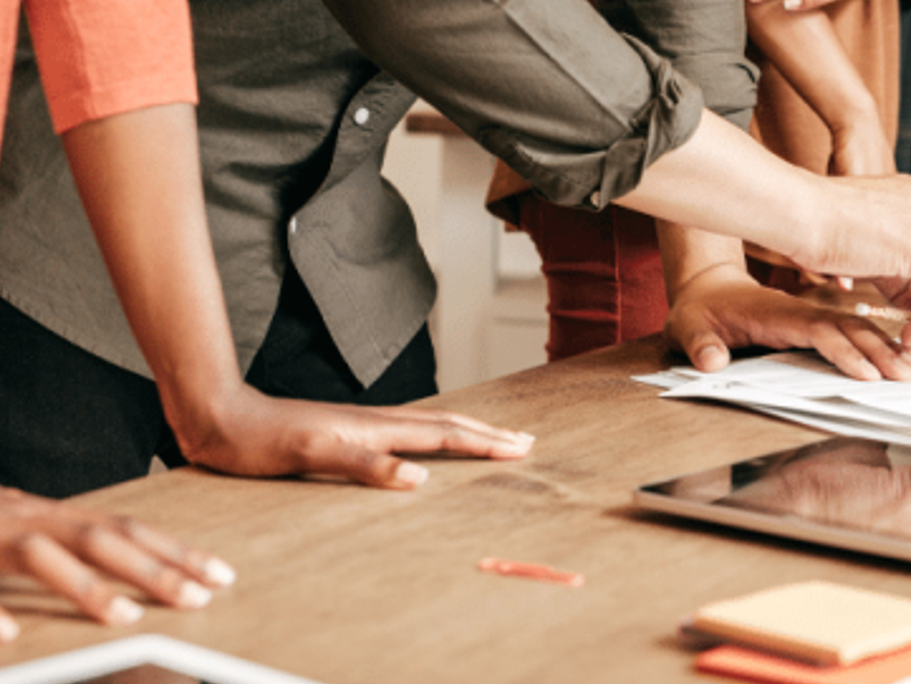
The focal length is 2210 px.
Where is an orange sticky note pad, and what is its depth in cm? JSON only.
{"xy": [823, 675], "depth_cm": 85.9}
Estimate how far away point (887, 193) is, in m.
1.353
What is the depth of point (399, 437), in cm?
113.3
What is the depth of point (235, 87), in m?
1.421
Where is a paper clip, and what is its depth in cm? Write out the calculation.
Position in the image: (531, 571)
Edge pixels: (478, 564), (584, 579)
Apparent size = √((584 − 478)² + (579 − 564)²) = 107 px
Physical size ≈ 4.7 cm
Distance from the camera = focal length × physical size / apparent size = 2210 × 4.7 / 107 = 97.1 cm
